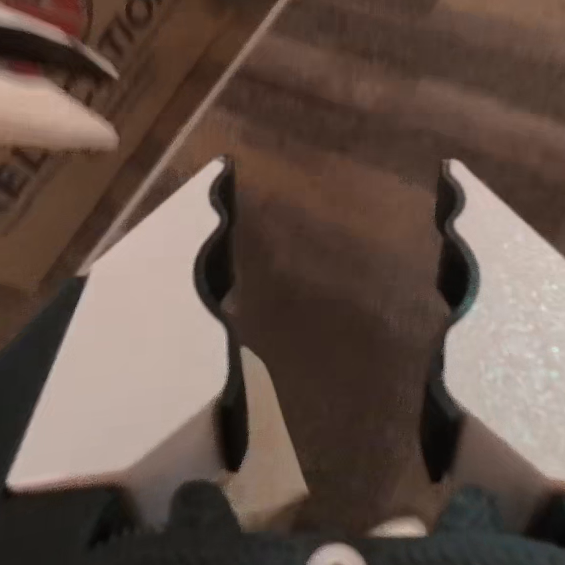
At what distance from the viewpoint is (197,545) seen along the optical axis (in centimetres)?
5.8

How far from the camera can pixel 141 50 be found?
1482mm

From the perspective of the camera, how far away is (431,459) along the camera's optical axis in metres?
0.085

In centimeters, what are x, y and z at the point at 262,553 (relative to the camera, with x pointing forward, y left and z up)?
(5.7, 0.1, -2.5)

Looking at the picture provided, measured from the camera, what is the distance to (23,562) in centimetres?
6.2

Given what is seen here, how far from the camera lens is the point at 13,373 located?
0.081 metres

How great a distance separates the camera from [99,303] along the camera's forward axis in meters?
0.091

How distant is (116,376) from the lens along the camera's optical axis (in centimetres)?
8.0

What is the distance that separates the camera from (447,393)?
2.87 inches

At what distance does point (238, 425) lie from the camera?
0.080m
